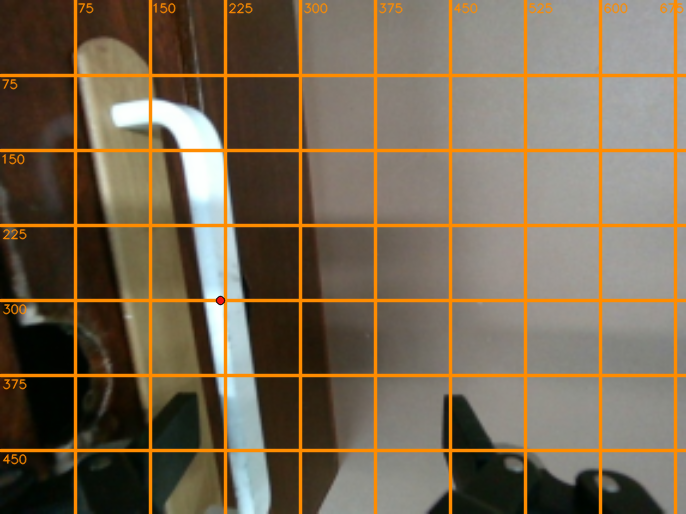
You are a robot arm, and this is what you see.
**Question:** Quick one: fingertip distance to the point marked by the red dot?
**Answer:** 6.6 centimeters

